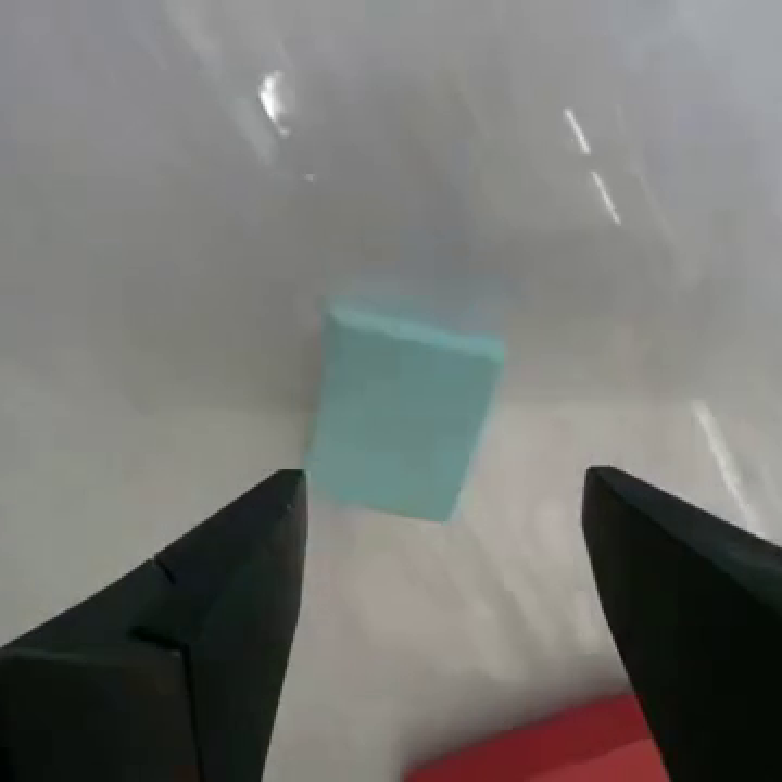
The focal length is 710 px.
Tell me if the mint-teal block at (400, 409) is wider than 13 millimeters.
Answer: Yes
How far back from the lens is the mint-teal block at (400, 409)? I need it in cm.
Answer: Around 13.2 centimeters
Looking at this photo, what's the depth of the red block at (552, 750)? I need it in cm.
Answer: Around 15.1 centimeters
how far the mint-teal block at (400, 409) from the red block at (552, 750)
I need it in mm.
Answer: Around 83 millimeters
